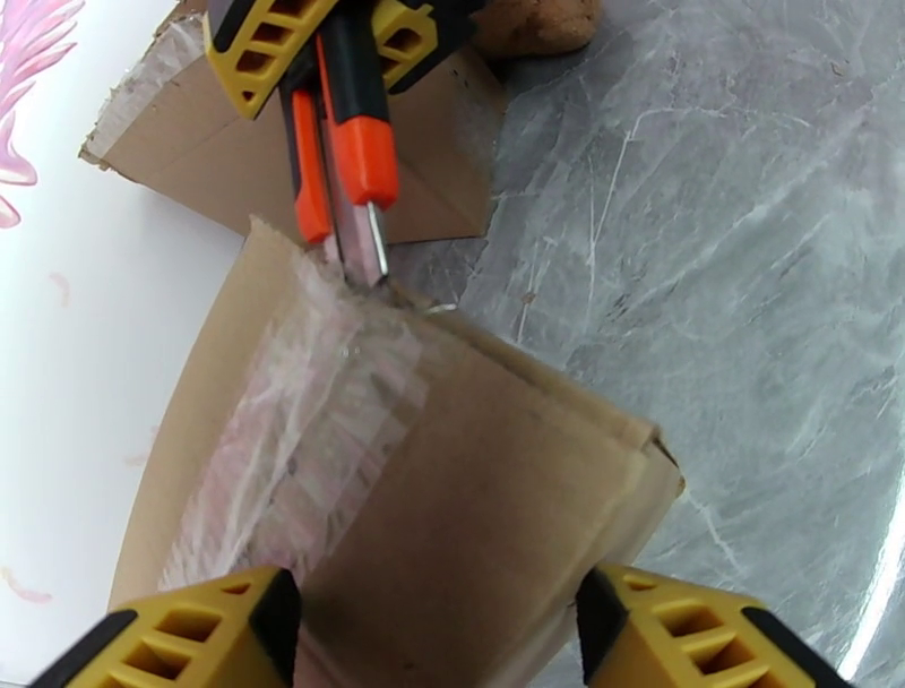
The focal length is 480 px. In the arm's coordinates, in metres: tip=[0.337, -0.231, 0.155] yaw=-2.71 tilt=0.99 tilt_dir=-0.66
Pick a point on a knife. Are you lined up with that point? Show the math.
Knife: at (356, 147)
Going straight down, the gripper lands at: (453, 588)
Error right in the picture ≈ -0.002 m
Error up in the picture ≈ 0.090 m
Picture right, in the arm's axes = (cos(yaw), sin(yaw)) = (cos(-2.71), sin(-2.71)) = (-0.908, -0.418)
Picture up, in the arm's axes = (-sin(yaw), cos(yaw)) = (0.418, -0.908)
Move = error right × picture right + error up × picture up = -0.002 × (-0.908, -0.418) + 0.090 × (0.418, -0.908) = (0.039, -0.081) m
New position = tip + move = (0.337, -0.231) + (0.039, -0.081) = (0.376, -0.312) m
Length of the move = √(0.039² + (-0.081)²) = 0.090 m
Lined up (within 0.02 m)? 0.090 ≥ 0.02, so no
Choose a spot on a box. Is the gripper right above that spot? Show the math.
Box: at (454, 497)
Going straight down, the gripper lands at: (453, 588)
Error right in the picture ≈ 0.003 m
Error up in the picture ≈ 0.019 m
Picture right, in the arm's axes = (cos(yaw), sin(yaw)) = (cos(-2.71), sin(-2.71)) = (-0.908, -0.418)
Picture up, in the arm's axes = (-sin(yaw), cos(yaw)) = (0.418, -0.908)
Move = error right × picture right + error up × picture up = 0.003 × (-0.908, -0.418) + 0.019 × (0.418, -0.908) = (0.005, -0.019) m
New position = tip + move = (0.337, -0.231) + (0.005, -0.019) = (0.342, -0.250) m
Length of the move = √(0.005² + (-0.019)²) = 0.01965 m
Lined up (within 0.02 m)? 0.01965 < 0.02, so yes
